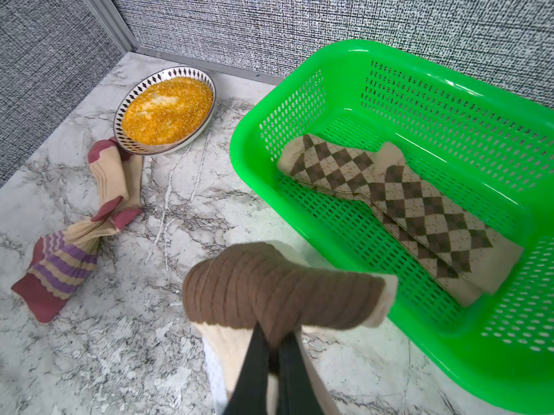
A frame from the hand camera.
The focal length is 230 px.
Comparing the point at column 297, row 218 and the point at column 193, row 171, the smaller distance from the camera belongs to the point at column 297, row 218.
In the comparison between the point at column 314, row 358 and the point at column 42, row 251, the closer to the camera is the point at column 314, row 358.
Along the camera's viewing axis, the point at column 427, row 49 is 32.2 cm out.
